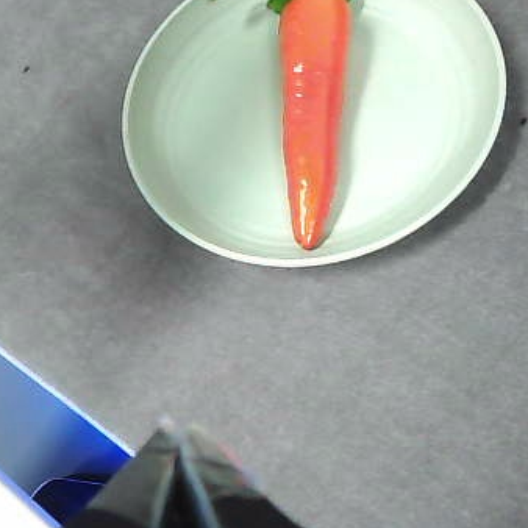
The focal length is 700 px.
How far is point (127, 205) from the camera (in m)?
0.41
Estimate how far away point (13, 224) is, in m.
0.42
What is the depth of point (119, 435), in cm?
35.9
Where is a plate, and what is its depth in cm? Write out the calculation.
Position in the image: (425, 86)
Opposite edges: (125, 151), (505, 74)
Apparent size = sqrt((505 - 125)^2 + (151 - 74)^2) = 388 px
Physical size: about 19.6 cm
Distance from the camera = focal length * physical size / apparent size = 700 * 19.6 / 388 = 35.4 cm
